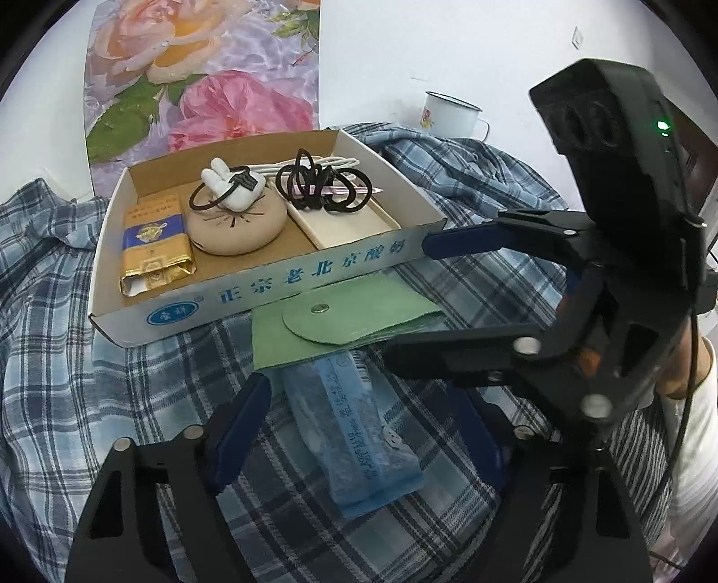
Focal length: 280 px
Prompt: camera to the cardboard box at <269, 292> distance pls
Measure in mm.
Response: 152 mm

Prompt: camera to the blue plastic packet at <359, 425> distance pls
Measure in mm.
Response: 100 mm

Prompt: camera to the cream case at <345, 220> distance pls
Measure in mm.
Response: 224 mm

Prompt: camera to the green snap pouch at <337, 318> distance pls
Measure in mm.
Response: 136 mm

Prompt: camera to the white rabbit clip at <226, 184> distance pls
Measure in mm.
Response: 172 mm

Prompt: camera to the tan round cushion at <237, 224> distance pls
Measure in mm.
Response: 177 mm

